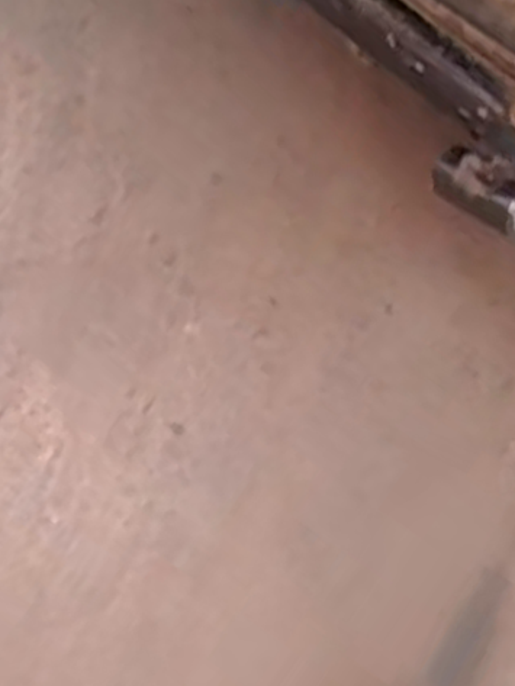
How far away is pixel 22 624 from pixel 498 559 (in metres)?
0.332

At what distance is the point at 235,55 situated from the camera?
996mm

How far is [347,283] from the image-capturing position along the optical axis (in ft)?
2.817

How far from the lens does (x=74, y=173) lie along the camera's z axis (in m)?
0.941

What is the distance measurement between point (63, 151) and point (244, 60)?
0.610 feet

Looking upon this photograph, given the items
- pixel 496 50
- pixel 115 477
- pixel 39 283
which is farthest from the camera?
pixel 39 283

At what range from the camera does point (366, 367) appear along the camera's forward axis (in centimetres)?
81.8

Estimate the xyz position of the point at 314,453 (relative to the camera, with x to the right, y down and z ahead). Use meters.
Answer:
(0.043, 0.084, 0.783)

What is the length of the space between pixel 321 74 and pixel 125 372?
1.111 ft

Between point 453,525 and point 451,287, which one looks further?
point 451,287

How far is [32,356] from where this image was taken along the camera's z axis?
0.851 m

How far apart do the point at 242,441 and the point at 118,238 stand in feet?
0.720

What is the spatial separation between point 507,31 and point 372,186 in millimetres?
323

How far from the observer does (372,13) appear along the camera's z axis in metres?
0.613

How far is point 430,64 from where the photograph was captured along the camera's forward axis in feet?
1.937

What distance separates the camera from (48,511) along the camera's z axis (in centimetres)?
77.3

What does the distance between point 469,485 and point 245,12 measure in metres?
0.525

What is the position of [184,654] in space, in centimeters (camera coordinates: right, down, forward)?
(-5.0, 21.3, 70.4)

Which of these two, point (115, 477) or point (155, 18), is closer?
point (115, 477)

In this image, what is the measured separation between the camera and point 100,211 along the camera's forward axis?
36.19 inches

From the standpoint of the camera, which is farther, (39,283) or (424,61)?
(39,283)

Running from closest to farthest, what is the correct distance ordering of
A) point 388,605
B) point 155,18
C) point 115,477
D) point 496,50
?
point 496,50 → point 388,605 → point 115,477 → point 155,18

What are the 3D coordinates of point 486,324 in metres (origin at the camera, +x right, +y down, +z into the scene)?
(0.183, -0.015, 0.821)
